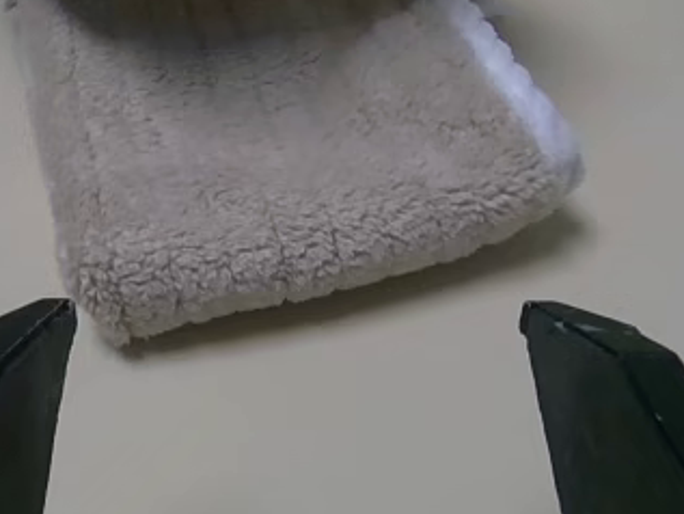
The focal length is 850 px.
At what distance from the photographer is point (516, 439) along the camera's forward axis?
0.656 feet

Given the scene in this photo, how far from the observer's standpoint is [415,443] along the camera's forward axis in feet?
0.65

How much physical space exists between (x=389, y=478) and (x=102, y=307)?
78 millimetres

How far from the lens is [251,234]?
0.21m

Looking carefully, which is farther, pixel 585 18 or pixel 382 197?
pixel 585 18

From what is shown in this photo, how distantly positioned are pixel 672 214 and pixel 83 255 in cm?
16.2

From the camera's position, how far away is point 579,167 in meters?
0.23

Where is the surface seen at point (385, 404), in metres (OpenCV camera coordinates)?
(0.010, 0.035, 0.203)

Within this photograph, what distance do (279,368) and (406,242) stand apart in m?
0.04

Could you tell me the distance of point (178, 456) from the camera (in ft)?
0.62

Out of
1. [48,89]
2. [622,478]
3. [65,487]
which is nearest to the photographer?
[622,478]

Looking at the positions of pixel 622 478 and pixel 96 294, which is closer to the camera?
pixel 622 478

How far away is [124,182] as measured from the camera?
0.22 meters

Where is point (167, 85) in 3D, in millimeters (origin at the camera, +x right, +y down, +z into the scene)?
(-51, -51, 244)

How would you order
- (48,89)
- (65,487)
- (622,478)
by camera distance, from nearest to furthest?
(622,478) < (65,487) < (48,89)

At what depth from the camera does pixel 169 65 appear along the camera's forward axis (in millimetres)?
249

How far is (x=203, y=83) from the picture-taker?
0.806ft

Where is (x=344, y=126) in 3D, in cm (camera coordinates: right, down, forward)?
(0.0, -3.6, 23.8)

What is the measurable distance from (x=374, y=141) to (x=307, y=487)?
9.5cm

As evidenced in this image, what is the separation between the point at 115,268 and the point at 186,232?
0.066 feet

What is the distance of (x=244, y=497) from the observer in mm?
185

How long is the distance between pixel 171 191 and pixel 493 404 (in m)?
0.10

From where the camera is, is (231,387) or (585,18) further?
(585,18)
